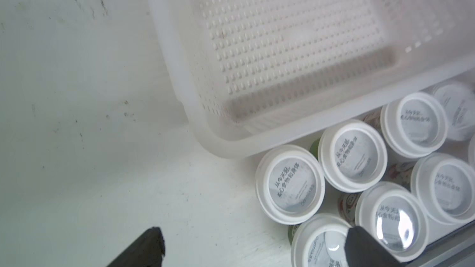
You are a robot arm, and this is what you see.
the basket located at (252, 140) offset from gripper (L/R):
Left by 0.3 centimeters.
end effector to the basket axial:
9.5 centimeters.
